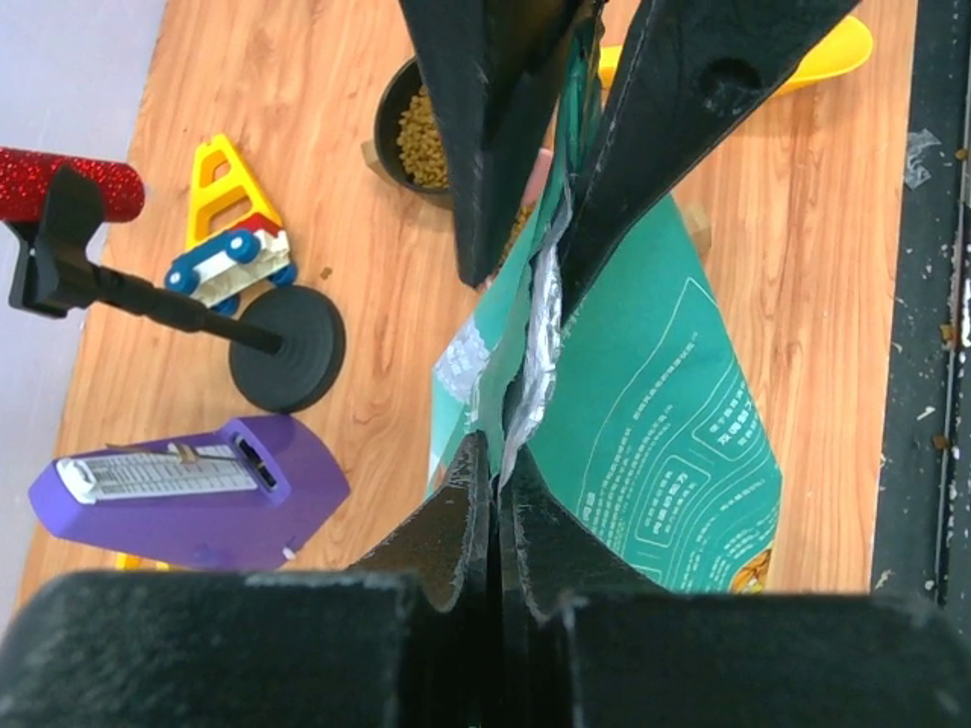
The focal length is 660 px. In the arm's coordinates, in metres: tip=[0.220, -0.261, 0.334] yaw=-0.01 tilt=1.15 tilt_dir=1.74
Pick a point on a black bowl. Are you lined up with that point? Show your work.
Black bowl: pixel (402, 90)
Where the gripper would land, going straight down: (668, 495)
Gap right in the picture: about -0.185 m
Gap up in the picture: about 0.314 m
Picture right, in the arm's axes = (cos(yaw), sin(yaw)) = (cos(-0.01), sin(-0.01)) = (1.000, -0.010)
Picture up, in the arm's axes = (-sin(yaw), cos(yaw)) = (0.010, 1.000)
Move = gap right * picture right + gap up * picture up = -0.185 * (1.000, -0.010) + 0.314 * (0.010, 1.000) = (-0.182, 0.316) m
Goal = tip + move = (0.220, -0.261) + (-0.182, 0.316) = (0.038, 0.055) m
Length of the move = sqrt((-0.182)^2 + 0.316^2) = 0.365 m
Lined up (within 0.02 m)? 0.365 >= 0.02, so no
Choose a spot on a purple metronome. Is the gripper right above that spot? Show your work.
Purple metronome: pixel (210, 499)
Where the gripper would land, going straight down: (668, 495)
Gap right in the picture: about -0.276 m
Gap up in the picture: about -0.007 m
Picture right, in the arm's axes = (cos(yaw), sin(yaw)) = (cos(-0.01), sin(-0.01)) = (1.000, -0.010)
Picture up, in the arm's axes = (-sin(yaw), cos(yaw)) = (0.010, 1.000)
Move = gap right * picture right + gap up * picture up = -0.276 * (1.000, -0.010) + (-0.007) * (0.010, 1.000) = (-0.276, -0.004) m
Goal = tip + move = (0.220, -0.261) + (-0.276, -0.004) = (-0.056, -0.265) m
Length of the move = sqrt((-0.276)^2 + (-0.004)^2) = 0.276 m
Lined up (within 0.02 m)? 0.276 >= 0.02, so no
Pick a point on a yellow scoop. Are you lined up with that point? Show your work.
Yellow scoop: pixel (841, 52)
Where the gripper would land, going straight down: (668, 495)
Gap right in the picture: about 0.125 m
Gap up in the picture: about 0.270 m
Picture right, in the arm's axes = (cos(yaw), sin(yaw)) = (cos(-0.01), sin(-0.01)) = (1.000, -0.010)
Picture up, in the arm's axes = (-sin(yaw), cos(yaw)) = (0.010, 1.000)
Move = gap right * picture right + gap up * picture up = 0.125 * (1.000, -0.010) + 0.270 * (0.010, 1.000) = (0.128, 0.269) m
Goal = tip + move = (0.220, -0.261) + (0.128, 0.269) = (0.348, 0.008) m
Length of the move = sqrt(0.128^2 + 0.269^2) = 0.298 m
Lined up (within 0.02 m)? 0.298 >= 0.02, so no
